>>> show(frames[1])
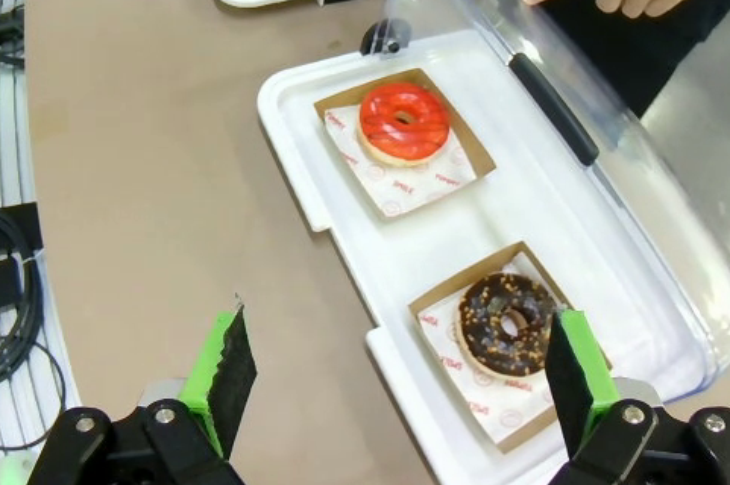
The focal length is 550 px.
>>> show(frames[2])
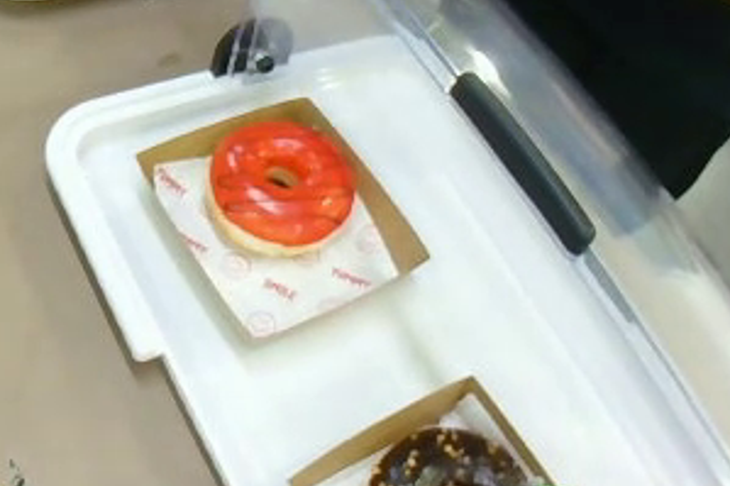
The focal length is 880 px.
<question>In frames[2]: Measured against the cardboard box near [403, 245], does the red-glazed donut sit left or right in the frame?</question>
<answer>left</answer>
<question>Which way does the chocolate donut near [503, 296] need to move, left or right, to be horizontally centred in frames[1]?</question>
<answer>left</answer>
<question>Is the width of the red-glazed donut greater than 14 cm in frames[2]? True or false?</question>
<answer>false</answer>
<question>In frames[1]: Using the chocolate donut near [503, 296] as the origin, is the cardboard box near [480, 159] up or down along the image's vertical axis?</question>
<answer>up</answer>
